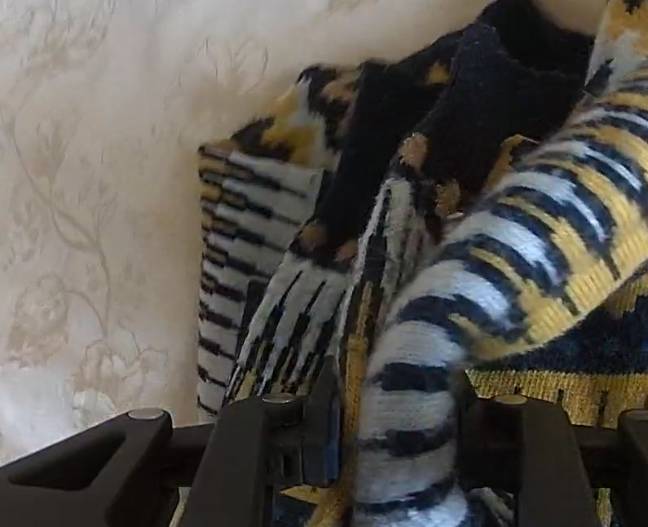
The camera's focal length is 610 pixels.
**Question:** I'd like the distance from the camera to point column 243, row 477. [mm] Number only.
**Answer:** 75

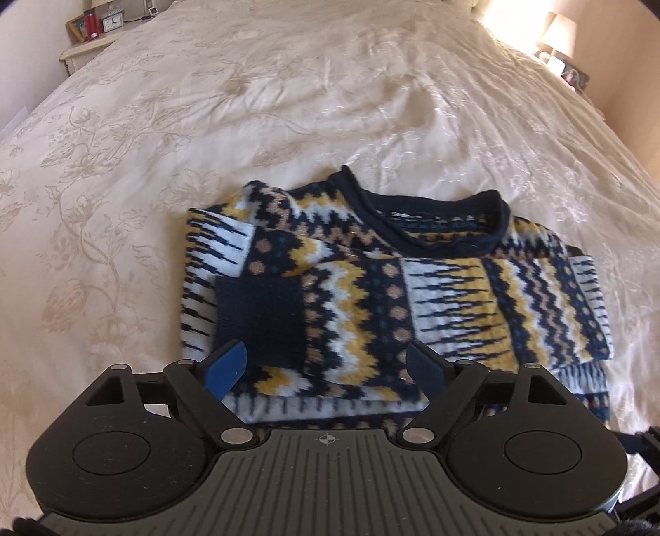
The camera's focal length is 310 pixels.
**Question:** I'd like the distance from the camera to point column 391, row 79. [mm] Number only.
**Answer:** 454

